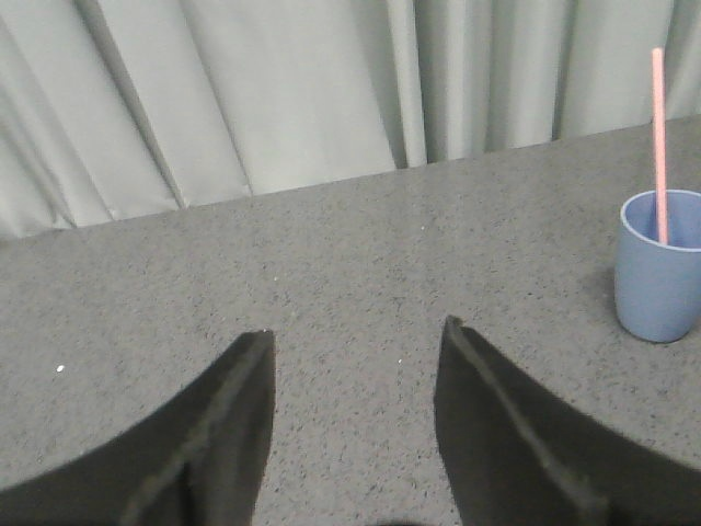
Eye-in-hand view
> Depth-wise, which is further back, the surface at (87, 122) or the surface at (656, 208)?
the surface at (87, 122)
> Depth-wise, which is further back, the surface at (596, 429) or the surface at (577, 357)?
the surface at (577, 357)
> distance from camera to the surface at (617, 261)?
roughly 42.7 cm
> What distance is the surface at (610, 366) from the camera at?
roughly 42.5 cm
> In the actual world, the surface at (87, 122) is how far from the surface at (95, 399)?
roughly 32.4 cm
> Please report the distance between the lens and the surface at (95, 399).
roughly 47.0 cm
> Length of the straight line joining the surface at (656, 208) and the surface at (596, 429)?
roughly 40.9 cm
